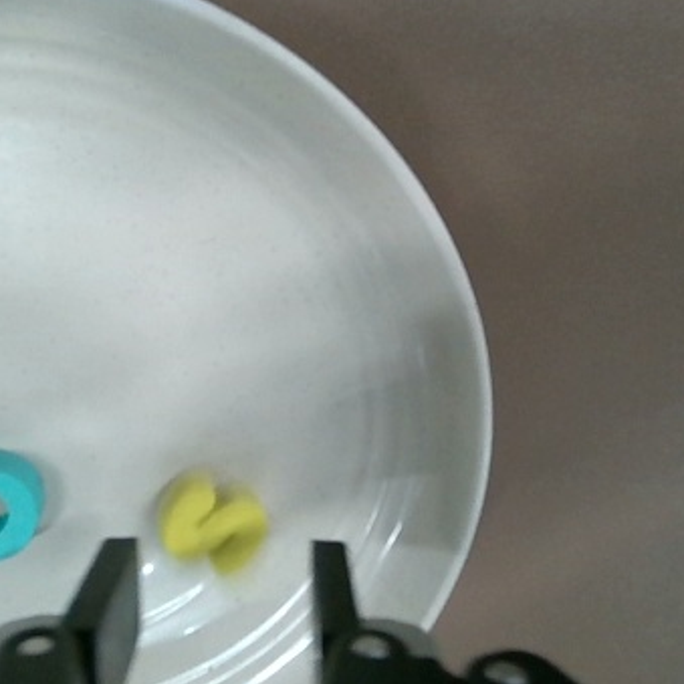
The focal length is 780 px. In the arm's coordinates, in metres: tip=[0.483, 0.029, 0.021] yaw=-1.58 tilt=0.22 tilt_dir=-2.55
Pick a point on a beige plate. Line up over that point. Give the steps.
Beige plate: pixel (33, 178)
Spot straight below the gripper: (222, 543)
Gap right in the image ≈ -0.033 m
Gap up in the image ≈ 0.085 m
Image right, in the arm's axes = (cos(yaw), sin(yaw)) = (cos(-1.58), sin(-1.58)) = (-0.009, -1.000)
Image up, in the arm's axes = (-sin(yaw), cos(yaw)) = (1.000, -0.009)
Move = gap right * image right + gap up * image up = -0.033 * (-0.009, -1.000) + 0.085 * (1.000, -0.009) = (0.085, 0.032) m
Target = tip + move = (0.483, 0.029) + (0.085, 0.032) = (0.568, 0.061) m
Distance to move = sqrt(0.085^2 + 0.032^2) = 0.091 m
Already lined up (within 0.02 m)? 0.091 >= 0.02, so no
